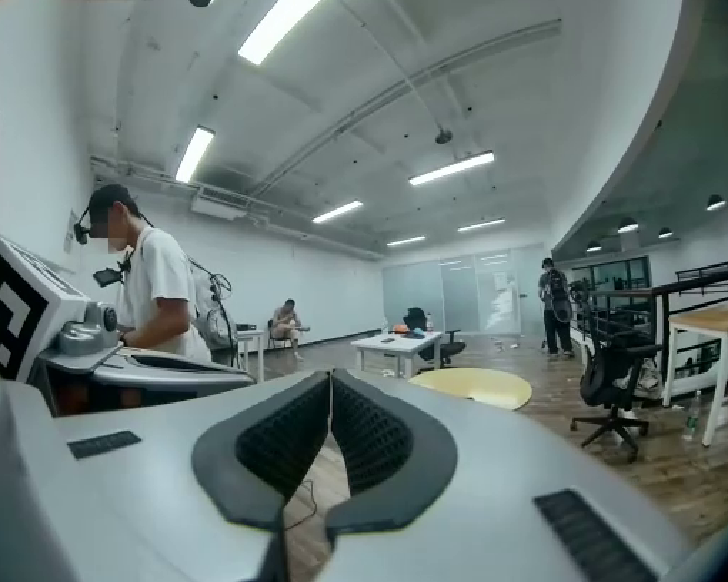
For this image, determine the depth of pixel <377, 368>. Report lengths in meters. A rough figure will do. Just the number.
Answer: 3.66
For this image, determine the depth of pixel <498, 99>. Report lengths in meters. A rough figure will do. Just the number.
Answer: 2.12
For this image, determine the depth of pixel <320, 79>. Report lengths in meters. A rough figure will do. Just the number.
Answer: 1.65
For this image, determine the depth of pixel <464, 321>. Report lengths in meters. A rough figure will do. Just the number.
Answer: 6.39
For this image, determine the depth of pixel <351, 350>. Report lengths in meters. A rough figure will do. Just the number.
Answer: 5.11
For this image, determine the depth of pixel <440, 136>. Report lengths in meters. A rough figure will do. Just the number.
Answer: 2.00
